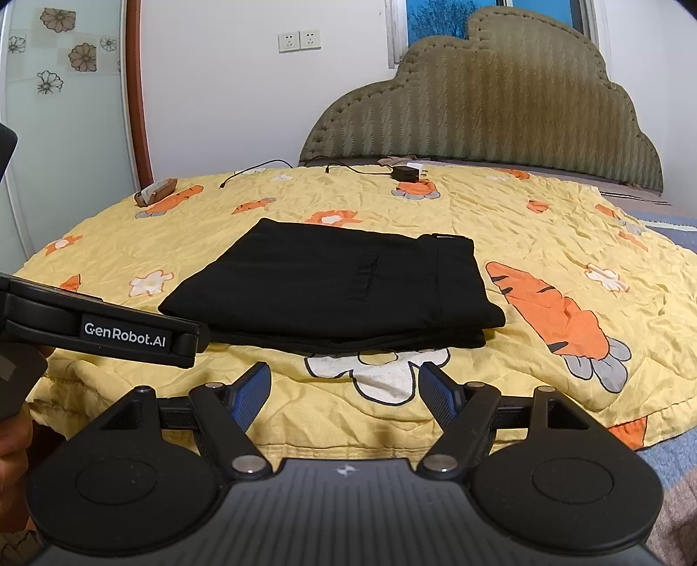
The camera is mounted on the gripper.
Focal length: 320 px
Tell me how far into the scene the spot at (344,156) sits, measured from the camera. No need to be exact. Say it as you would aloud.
One hundred twenty-five centimetres
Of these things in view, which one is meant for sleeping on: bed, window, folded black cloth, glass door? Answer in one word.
Bed
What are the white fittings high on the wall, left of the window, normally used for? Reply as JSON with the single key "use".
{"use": "plugging in electrical devices"}
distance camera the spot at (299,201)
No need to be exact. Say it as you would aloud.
Sixty-one centimetres
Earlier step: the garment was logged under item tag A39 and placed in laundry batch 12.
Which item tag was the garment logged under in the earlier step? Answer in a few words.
Item tag A39
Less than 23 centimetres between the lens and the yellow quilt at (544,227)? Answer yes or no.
No
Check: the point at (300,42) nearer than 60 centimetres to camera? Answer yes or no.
No
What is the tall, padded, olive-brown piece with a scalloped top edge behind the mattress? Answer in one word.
Headboard
